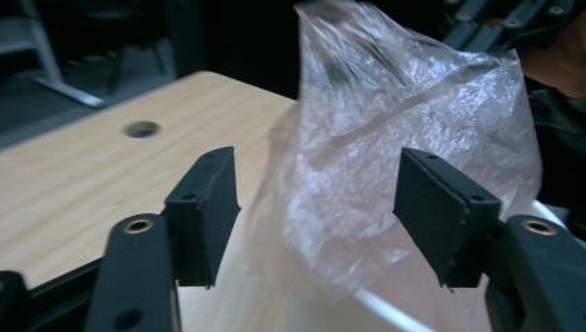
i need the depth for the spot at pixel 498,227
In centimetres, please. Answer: 7.2 centimetres or so.
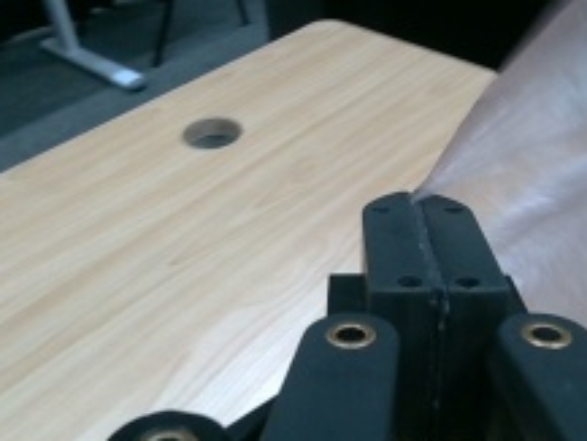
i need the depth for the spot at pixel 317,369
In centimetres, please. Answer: 6.9 centimetres or so.
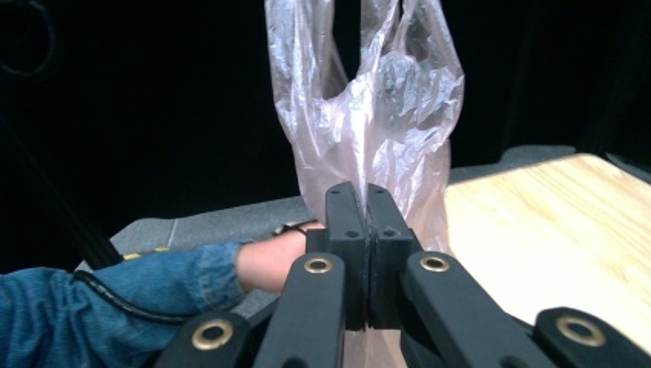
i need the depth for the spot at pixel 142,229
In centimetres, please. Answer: 148.2 centimetres or so.
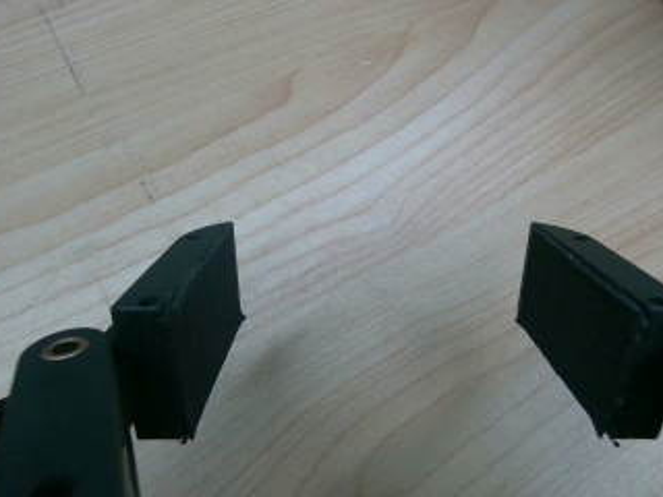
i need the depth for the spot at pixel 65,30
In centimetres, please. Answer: 18.2 centimetres or so.
